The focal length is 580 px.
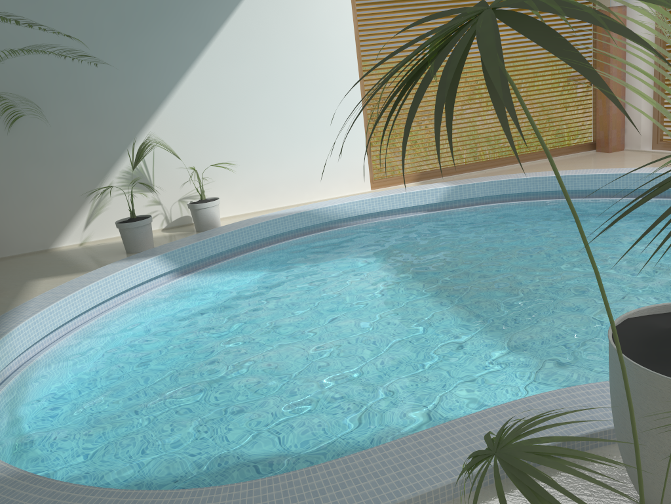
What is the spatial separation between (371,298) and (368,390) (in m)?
1.59

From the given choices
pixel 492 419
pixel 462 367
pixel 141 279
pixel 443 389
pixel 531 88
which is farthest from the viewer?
pixel 531 88

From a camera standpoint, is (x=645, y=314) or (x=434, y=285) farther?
(x=434, y=285)

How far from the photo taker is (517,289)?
489cm

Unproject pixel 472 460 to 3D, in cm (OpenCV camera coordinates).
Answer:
(33, 50, 138)

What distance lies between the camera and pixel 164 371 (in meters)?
4.18

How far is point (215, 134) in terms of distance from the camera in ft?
25.3

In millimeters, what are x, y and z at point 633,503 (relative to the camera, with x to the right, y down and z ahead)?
(1070, 898, 2083)

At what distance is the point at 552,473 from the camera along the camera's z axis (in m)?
2.28

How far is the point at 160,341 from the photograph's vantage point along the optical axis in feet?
15.5

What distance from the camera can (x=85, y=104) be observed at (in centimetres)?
715

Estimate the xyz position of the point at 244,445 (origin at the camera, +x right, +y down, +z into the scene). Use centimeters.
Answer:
(-50, 106, 318)

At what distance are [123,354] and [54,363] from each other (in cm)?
55

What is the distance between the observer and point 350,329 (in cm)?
450

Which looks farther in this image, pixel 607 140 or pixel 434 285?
pixel 607 140

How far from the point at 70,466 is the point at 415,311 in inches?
105

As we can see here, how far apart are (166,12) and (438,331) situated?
17.7ft

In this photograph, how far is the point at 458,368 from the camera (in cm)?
371

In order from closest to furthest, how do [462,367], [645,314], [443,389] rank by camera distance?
[645,314] < [443,389] < [462,367]

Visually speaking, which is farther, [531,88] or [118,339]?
[531,88]

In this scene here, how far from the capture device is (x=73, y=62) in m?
7.01

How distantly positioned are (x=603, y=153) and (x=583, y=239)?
933cm

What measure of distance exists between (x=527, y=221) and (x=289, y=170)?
3.27 m
